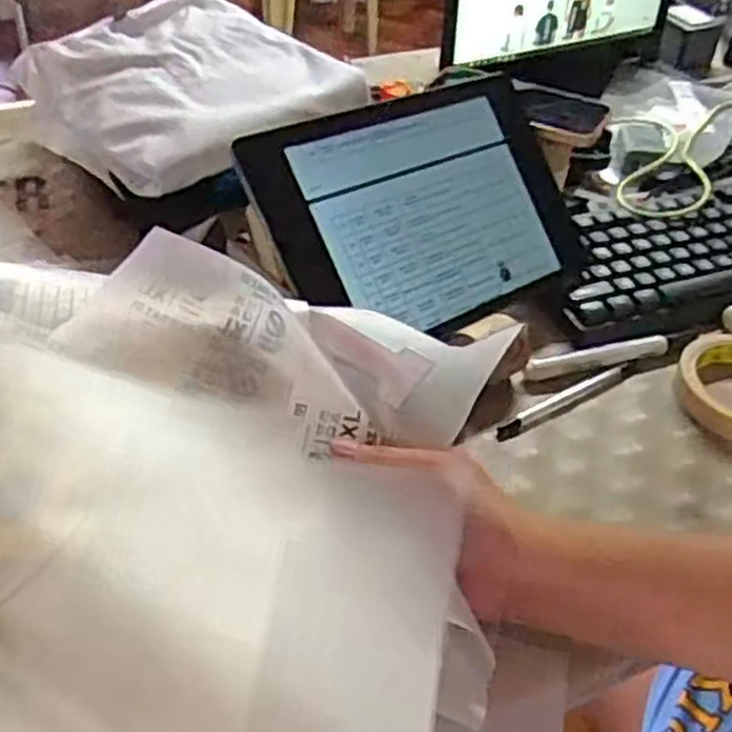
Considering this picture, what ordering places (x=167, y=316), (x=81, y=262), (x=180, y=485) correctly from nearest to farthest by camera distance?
(x=180, y=485) < (x=167, y=316) < (x=81, y=262)

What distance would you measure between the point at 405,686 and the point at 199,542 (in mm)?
106

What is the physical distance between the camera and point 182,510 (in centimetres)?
36.7

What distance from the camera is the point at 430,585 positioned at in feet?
1.196

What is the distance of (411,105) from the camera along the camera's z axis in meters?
0.585

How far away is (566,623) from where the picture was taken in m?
0.401

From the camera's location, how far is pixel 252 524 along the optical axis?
368 mm

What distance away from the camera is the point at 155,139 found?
609mm

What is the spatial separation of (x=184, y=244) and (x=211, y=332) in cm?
5.6

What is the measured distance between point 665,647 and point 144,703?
241 mm

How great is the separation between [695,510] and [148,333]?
34.2 cm

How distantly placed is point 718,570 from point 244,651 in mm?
219

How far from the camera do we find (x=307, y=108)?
643 mm

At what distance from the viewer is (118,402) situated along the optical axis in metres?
0.411

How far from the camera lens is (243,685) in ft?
1.054

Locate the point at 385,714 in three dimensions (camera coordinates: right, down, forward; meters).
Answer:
(0.007, 0.138, 0.326)

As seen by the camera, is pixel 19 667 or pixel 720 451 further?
pixel 720 451

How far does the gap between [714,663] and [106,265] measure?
1.632 ft

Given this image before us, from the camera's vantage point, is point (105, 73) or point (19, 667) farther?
point (105, 73)

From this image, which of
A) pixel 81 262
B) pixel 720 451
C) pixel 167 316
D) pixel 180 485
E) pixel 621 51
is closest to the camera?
pixel 180 485

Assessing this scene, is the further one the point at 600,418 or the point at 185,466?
the point at 600,418

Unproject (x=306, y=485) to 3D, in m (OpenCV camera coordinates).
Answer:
(-0.029, 0.057, 0.392)

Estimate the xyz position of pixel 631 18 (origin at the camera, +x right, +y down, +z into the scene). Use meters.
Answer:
(0.310, -0.407, 0.972)
